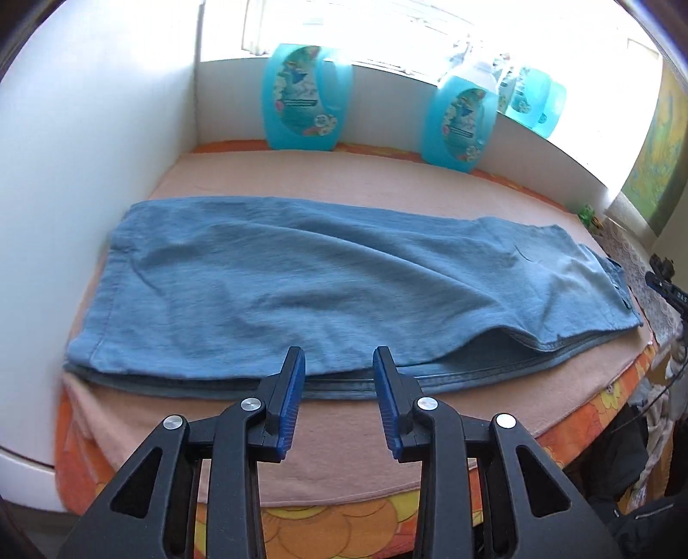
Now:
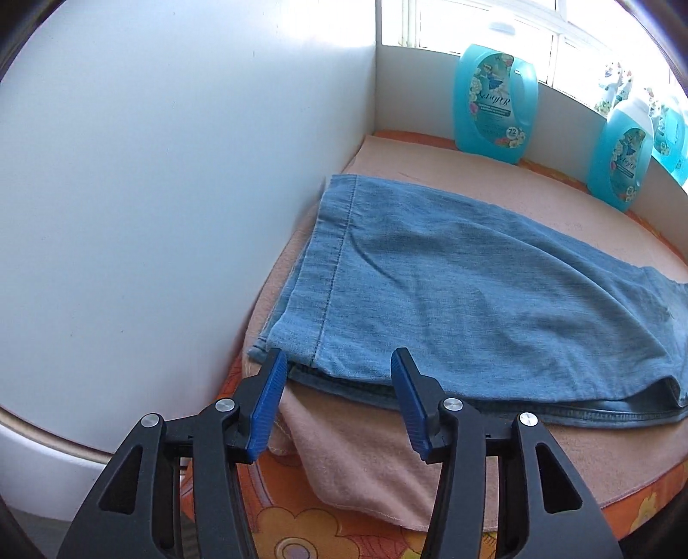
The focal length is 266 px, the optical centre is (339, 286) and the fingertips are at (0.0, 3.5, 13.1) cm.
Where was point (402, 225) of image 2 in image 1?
[166, 240]
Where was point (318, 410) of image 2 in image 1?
[107, 402]
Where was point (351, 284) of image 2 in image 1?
[124, 300]
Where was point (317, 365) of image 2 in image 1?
[92, 365]
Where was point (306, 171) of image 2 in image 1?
[109, 206]
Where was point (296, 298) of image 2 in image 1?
[89, 319]
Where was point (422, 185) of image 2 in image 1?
[199, 197]
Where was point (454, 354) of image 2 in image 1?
[191, 343]
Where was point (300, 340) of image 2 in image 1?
[84, 349]
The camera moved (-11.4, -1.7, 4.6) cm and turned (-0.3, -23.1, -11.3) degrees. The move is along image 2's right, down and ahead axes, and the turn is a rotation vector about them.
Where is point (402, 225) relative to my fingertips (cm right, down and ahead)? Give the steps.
Match in image 1: (166, 240)
Lens distortion: too large to triangulate
Estimated depth ≈ 23.0 cm
Right of the camera ≈ 5.6 cm
Down from the camera ≈ -5.5 cm
From the fingertips = (right, down, depth) - fingertips = (5.6, -5.5, 23.0) - (0.0, 3.5, 13.1) = (5.6, -9.0, 9.9) cm
Between the fingers? no
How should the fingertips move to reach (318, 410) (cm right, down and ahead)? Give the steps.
Match in image 1: (107, 402)
Lens distortion: too large to triangulate
Estimated depth ≈ 14.3 cm
Right of the camera ≈ -1.2 cm
Down from the camera ≈ 7.3 cm
From the fingertips = (right, down, depth) - fingertips = (-1.2, 7.3, 14.3) - (0.0, 3.5, 13.1) = (-1.2, 3.8, 1.2) cm
Between the fingers? no
